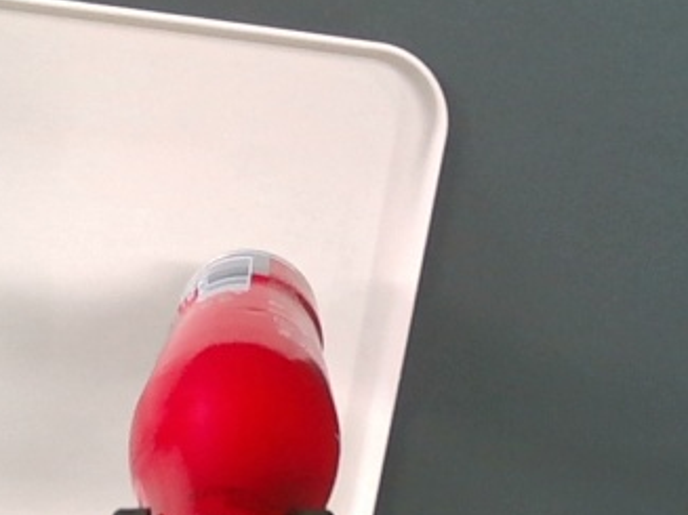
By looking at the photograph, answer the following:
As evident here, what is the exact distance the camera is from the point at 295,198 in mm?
368

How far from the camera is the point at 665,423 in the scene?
423 millimetres

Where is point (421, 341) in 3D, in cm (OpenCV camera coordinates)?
(3.7, 4.1, 39.5)

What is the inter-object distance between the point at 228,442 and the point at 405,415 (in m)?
0.250

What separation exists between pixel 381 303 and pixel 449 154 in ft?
0.247

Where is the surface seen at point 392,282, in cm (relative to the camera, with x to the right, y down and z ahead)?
(2.2, 1.2, 38.4)

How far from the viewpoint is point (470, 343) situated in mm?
398

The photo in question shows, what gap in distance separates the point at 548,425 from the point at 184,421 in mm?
285

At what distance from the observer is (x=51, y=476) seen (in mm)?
386

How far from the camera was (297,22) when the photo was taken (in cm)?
35.1

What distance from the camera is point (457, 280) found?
1.277ft

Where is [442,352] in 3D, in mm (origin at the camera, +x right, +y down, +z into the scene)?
(47, 46, 397)

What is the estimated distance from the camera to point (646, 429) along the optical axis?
42.2 cm

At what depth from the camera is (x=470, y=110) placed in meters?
0.370

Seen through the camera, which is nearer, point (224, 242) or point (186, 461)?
point (186, 461)

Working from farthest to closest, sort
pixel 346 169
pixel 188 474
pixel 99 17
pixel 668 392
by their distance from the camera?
pixel 668 392 → pixel 346 169 → pixel 99 17 → pixel 188 474

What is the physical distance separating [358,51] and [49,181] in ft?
0.485

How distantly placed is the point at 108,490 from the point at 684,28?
1.130 feet

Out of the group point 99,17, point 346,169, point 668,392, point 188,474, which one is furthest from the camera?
point 668,392

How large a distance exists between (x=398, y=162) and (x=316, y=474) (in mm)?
219

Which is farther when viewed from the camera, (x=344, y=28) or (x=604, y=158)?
(x=604, y=158)

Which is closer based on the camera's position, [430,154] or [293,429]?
[293,429]

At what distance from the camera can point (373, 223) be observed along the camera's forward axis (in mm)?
376
